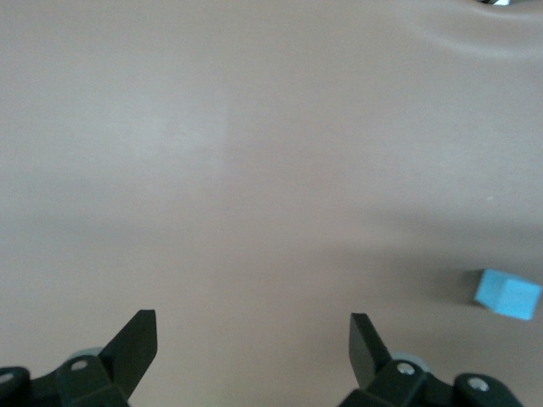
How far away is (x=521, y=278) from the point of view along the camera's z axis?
60.0cm

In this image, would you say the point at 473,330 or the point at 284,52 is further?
the point at 473,330

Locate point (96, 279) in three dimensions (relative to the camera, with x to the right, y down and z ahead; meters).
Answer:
(-0.353, 0.144, 0.648)

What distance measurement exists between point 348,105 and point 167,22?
1.161ft

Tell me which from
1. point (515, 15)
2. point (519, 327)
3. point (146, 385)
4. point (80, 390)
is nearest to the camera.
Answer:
point (80, 390)

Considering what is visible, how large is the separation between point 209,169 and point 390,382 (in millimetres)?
548

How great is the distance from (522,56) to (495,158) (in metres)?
0.17

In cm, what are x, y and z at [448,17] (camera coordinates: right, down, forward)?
(29.5, -32.1, 55.1)

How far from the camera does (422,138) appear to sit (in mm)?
580

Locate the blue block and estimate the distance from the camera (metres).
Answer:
(508, 292), 0.555 metres

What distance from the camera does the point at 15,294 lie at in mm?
663

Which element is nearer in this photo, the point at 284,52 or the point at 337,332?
the point at 284,52

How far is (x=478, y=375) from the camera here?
0.336 feet

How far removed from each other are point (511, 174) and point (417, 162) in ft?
0.54

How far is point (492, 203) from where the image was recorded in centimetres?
58.7

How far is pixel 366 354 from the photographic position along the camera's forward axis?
0.12m

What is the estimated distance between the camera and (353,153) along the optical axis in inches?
23.24

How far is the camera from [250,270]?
0.63 m
